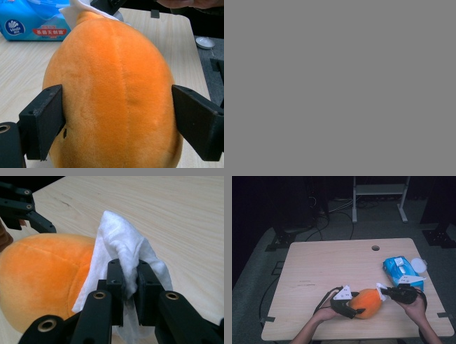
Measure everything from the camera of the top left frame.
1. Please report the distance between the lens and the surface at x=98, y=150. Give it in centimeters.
7.0
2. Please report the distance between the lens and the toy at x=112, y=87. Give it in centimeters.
7.6
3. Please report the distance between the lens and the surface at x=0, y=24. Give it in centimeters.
25.7
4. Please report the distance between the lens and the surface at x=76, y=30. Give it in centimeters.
9.5
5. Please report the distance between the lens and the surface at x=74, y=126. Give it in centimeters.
7.7
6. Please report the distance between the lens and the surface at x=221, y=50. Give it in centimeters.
146.3
